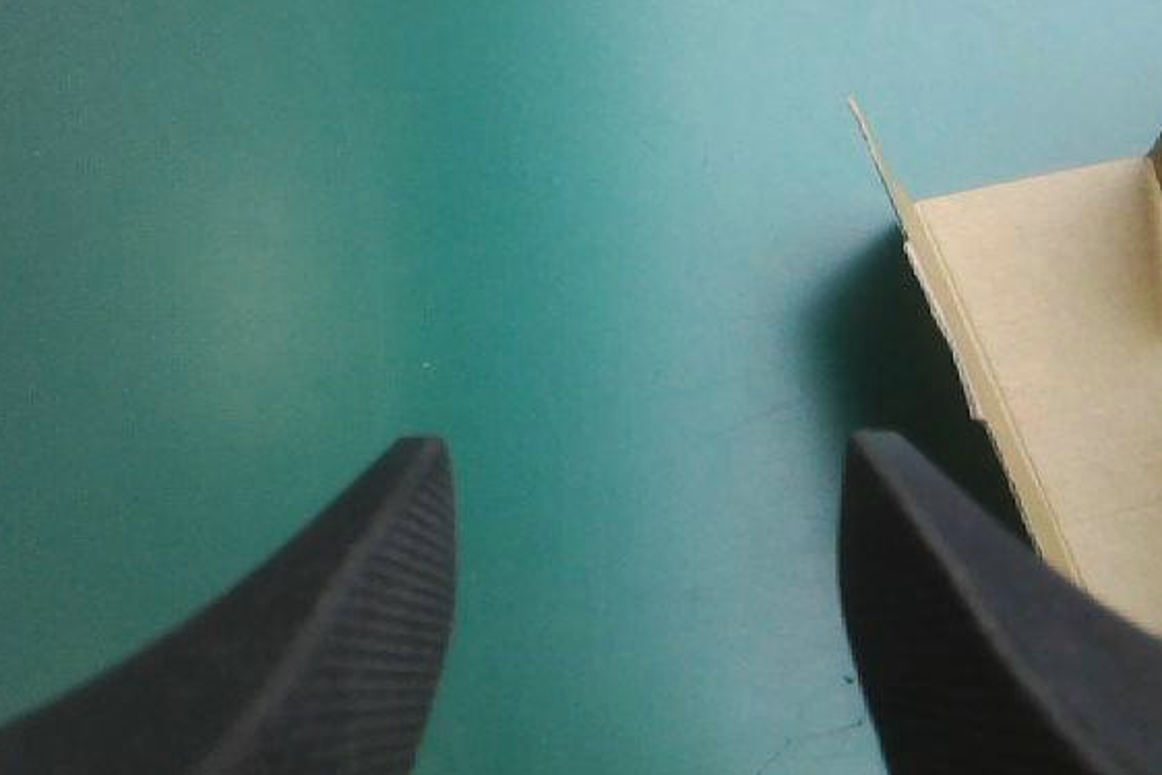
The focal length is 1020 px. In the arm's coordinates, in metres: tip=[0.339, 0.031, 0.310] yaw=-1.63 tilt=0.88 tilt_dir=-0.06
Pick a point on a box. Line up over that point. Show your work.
Box: at (1121, 304)
Spot straight below the gripper: (651, 706)
Gap right in the picture ≈ 0.180 m
Gap up in the picture ≈ 0.135 m
Picture right, in the arm's axes = (cos(yaw), sin(yaw)) = (cos(-1.63), sin(-1.63)) = (-0.059, -0.998)
Picture up, in the arm's axes = (-sin(yaw), cos(yaw)) = (0.998, -0.059)
Move = gap right × picture right + gap up × picture up = 0.180 × (-0.059, -0.998) + 0.135 × (0.998, -0.059) = (0.124, -0.188) m
Goal = tip + move = (0.339, 0.031) + (0.124, -0.188) = (0.463, -0.157) m
Length of the move = √(0.124² + (-0.188)²) = 0.225 m
Lined up before moving (within 0.02 m)? 0.225 ≥ 0.02, so no
